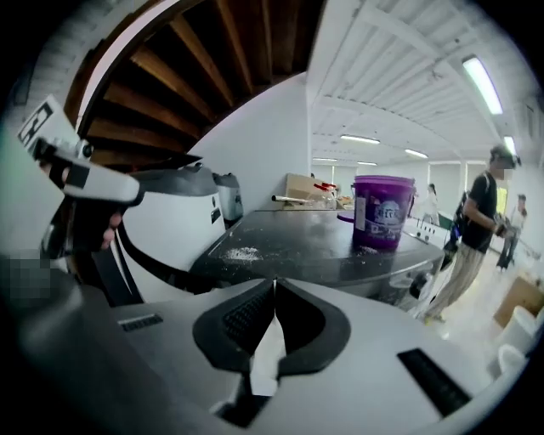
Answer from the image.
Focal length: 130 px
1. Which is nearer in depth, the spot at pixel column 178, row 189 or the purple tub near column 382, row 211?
The purple tub near column 382, row 211.
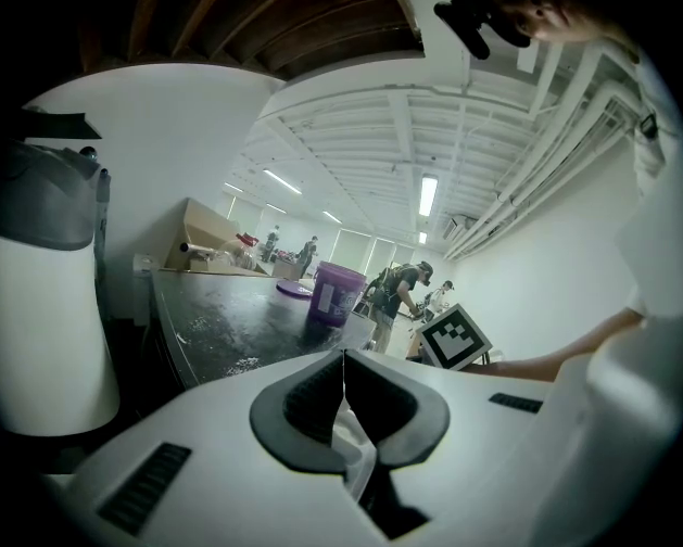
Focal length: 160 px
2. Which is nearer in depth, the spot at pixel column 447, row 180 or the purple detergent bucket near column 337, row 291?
The purple detergent bucket near column 337, row 291.
